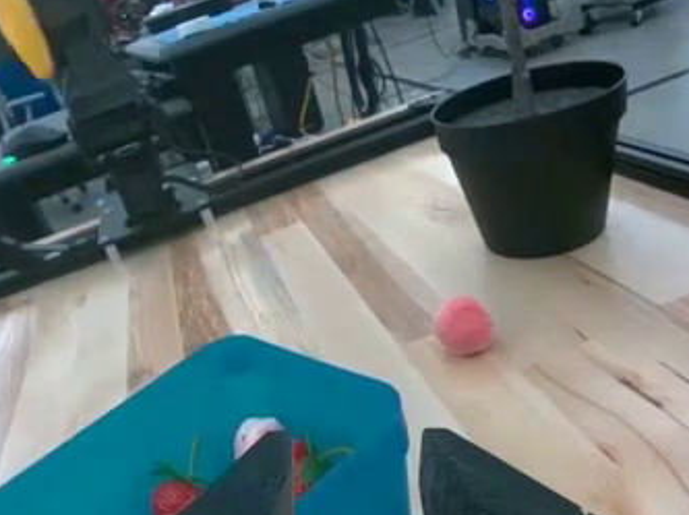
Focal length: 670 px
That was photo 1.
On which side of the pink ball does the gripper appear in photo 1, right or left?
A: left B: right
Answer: A: left
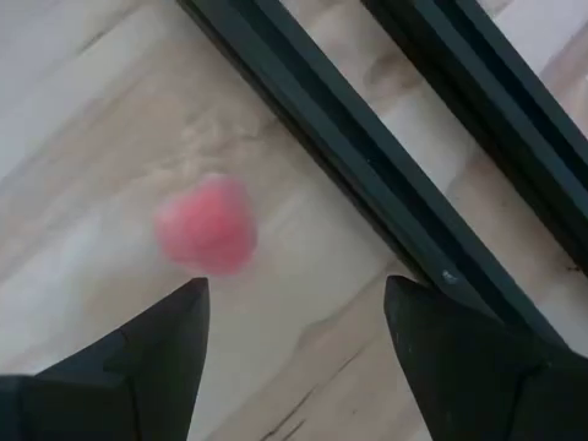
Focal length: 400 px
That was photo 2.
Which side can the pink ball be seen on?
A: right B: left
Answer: B: left
